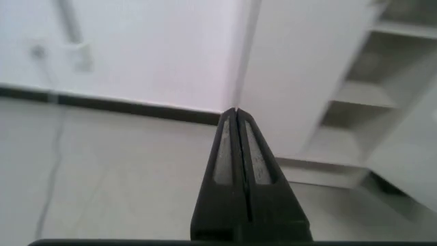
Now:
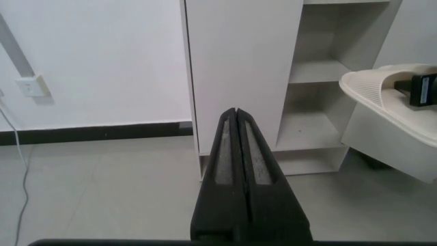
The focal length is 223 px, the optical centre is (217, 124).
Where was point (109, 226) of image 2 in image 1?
[133, 199]
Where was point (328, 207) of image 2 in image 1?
[336, 220]
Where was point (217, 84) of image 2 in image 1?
[264, 90]
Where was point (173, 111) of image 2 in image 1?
[205, 100]
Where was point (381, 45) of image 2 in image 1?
[432, 83]
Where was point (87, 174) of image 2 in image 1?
[115, 145]
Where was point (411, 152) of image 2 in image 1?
[431, 189]
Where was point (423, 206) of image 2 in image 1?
[426, 238]
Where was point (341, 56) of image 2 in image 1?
[384, 80]
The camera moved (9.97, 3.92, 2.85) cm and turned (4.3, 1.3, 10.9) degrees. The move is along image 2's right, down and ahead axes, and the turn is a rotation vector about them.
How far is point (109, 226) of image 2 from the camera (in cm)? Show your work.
Same point in image 1: (133, 199)
Lens distortion: small
Corrected for the turn = (133, 199) rotated by (-4.3, -1.3, -10.9) degrees = (142, 235)
Shift in x = 142 - 109 = 33 px
Pixels from centre = 142 - 217 = -75 px
Depth = (focal length * move right - pixels from centre * move ahead) / shift = (223 * 9.97 - (-75) * 2.85) / 33 = (2223.31 - (-213.75)) / 33 = 2437.06 / 33 = 73.9 cm
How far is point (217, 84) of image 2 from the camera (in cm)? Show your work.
Same point in image 1: (264, 90)
Lens distortion: small
Corrected for the turn = (264, 90) rotated by (-4.3, -1.3, -10.9) degrees = (253, 99)
Shift in x = 253 - 217 = 36 px
Pixels from centre = 253 - 217 = 36 px
Depth = (focal length * move right - pixels from centre * move ahead) / shift = (223 * 9.97 - 36 * 2.85) / 36 = (2223.31 - 102.6) / 36 = 2120.71 / 36 = 58.9 cm
